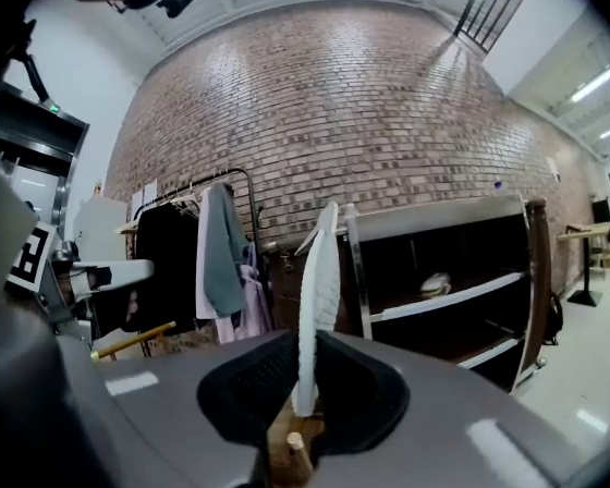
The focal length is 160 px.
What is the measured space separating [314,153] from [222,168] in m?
0.66

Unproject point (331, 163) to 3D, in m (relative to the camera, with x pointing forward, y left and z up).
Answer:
(0.954, -0.163, 0.497)

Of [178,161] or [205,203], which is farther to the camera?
[178,161]

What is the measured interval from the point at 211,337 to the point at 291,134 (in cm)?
153.5

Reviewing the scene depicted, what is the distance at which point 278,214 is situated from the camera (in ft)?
3.21

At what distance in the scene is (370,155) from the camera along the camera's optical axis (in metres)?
0.93

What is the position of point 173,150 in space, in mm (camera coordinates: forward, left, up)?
(1157, 1195, 846)

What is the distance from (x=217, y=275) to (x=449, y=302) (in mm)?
771

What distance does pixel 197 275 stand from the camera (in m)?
0.53

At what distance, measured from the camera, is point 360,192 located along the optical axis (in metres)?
0.92

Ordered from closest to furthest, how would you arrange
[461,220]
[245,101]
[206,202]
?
[461,220], [206,202], [245,101]

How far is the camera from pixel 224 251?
0.54 meters

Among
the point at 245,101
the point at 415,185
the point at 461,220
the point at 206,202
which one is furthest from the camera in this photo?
the point at 245,101

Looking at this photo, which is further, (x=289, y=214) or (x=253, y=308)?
(x=289, y=214)

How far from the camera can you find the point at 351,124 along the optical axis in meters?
0.95

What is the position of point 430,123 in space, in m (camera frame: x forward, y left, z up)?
(0.877, -0.928, 0.904)

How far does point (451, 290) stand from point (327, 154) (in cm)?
97.0

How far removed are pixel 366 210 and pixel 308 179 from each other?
0.40 meters

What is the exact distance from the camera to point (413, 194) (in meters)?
0.87

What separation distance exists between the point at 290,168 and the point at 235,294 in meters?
0.81

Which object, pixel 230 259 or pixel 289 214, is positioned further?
pixel 289 214

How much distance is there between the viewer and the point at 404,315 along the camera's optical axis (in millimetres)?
438

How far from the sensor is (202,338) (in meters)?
1.02
